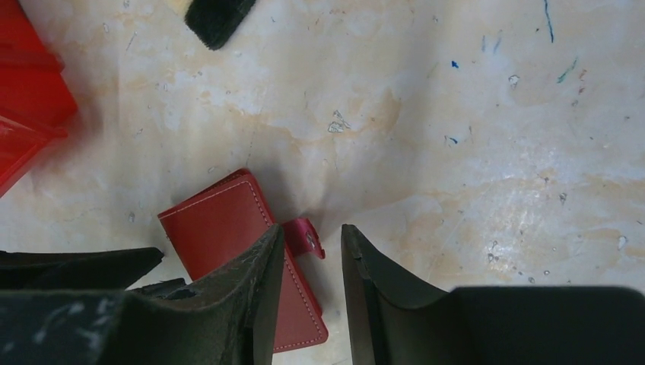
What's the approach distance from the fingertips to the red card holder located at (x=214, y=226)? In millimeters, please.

23 mm

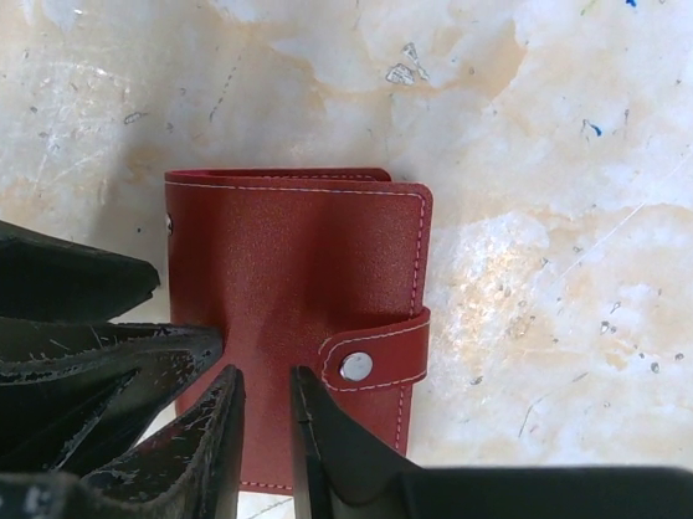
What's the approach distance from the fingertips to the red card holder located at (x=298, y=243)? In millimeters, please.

32 mm

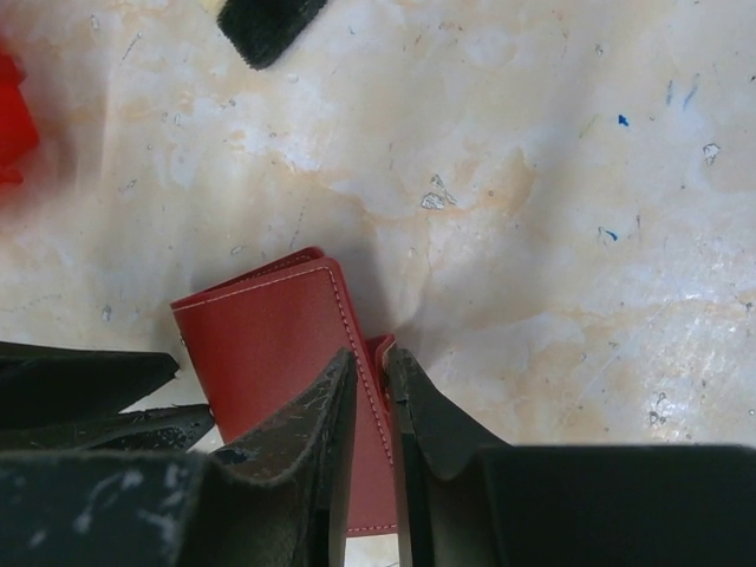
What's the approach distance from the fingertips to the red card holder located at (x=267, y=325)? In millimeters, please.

29 mm

